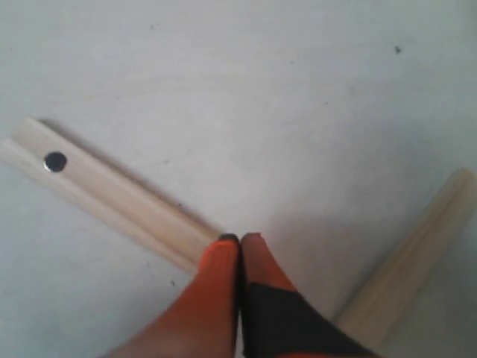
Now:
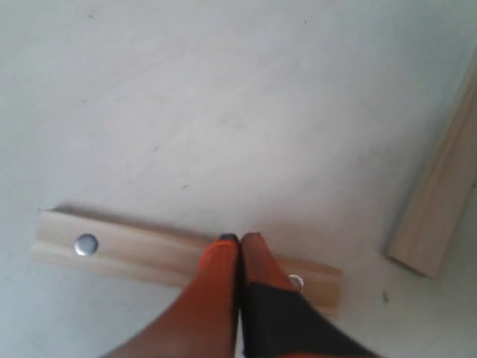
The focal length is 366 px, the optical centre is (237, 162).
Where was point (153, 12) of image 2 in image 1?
[200, 47]
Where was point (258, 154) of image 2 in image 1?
[246, 204]
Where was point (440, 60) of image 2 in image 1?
[415, 179]
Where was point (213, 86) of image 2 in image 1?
[228, 130]
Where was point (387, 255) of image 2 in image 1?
hidden
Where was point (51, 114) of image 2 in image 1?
[74, 99]
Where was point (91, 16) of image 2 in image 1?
[144, 28]
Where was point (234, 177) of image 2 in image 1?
[218, 217]
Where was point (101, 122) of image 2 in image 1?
[118, 124]
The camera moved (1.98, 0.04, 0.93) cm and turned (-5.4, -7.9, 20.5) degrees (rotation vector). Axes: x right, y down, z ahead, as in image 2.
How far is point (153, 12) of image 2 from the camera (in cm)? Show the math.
In image 1: (200, 47)
Lens distortion: small
Without the rotation = (200, 47) rotated by (5.4, 7.9, -20.5) degrees = (204, 22)
Disparity in x = 204 - 153 = 51 px
Pixels from centre = 204 - 237 = -33 px
Depth = (focal length * move right - pixels from centre * move ahead) / disparity = (366 * 1.98 - (-33) * 0.93) / 51 = (724.68 - (-30.69)) / 51 = 755.37 / 51 = 14.8 cm
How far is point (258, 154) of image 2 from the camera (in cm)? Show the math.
In image 1: (246, 204)
Lens distortion: small
Without the rotation = (246, 204) rotated by (5.4, 7.9, -20.5) degrees = (304, 156)
Disparity in x = 304 - 258 = 46 px
Pixels from centre = 304 - 237 = 67 px
Depth = (focal length * move right - pixels from centre * move ahead) / disparity = (366 * 1.98 - 67 * 0.93) / 46 = (724.68 - 62.31) / 46 = 662.37 / 46 = 14.4 cm
